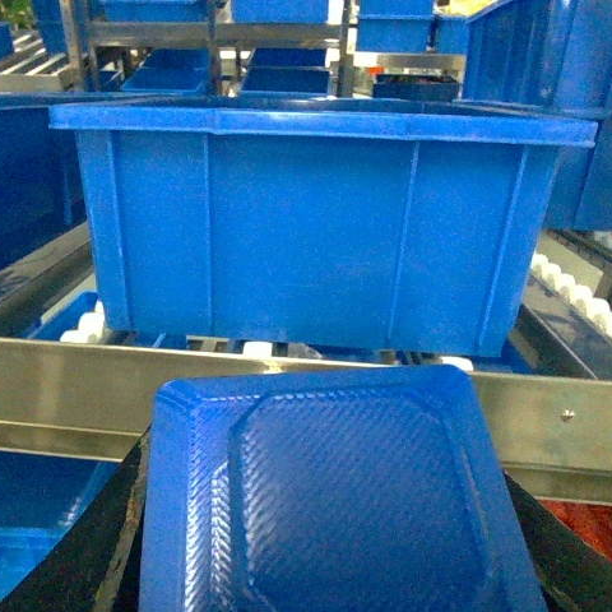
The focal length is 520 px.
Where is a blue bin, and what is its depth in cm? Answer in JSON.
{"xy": [314, 223], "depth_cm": 34.8}
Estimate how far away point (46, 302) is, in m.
0.493
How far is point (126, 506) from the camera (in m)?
0.068
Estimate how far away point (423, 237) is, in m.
0.345
